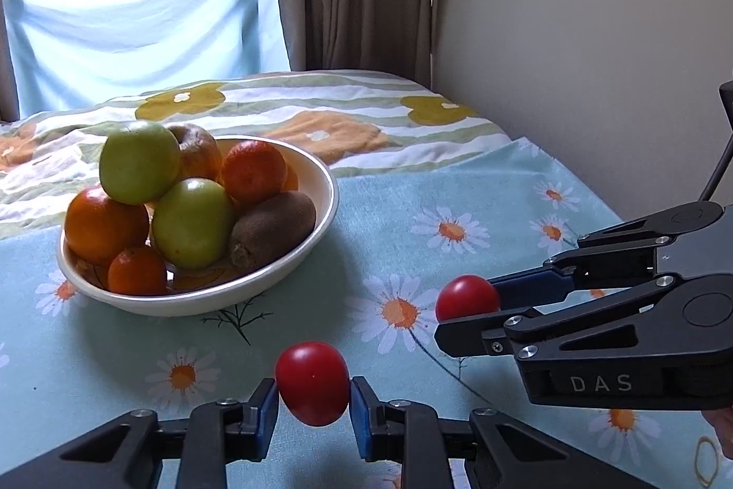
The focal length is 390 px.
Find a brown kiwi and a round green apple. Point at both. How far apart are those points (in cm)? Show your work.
Brown kiwi: pixel (275, 225), depth ≈ 21.3 cm
Round green apple: pixel (194, 215), depth ≈ 21.2 cm
Offset in the image plane ≈ 4.7 cm
Depth offset = 21.3 - 21.2 = 0.1 cm
Straight-line distance = sqrt(offset in the image plane^2 + depth offset^2) = sqrt(4.7^2 + 0.1^2) = 4.7 cm
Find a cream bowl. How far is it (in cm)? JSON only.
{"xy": [316, 182], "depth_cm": 27.3}
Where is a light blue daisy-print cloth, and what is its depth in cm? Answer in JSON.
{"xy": [16, 365], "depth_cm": 19.4}
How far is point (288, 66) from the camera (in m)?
1.355
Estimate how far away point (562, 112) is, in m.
0.741
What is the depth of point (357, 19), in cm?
115.6
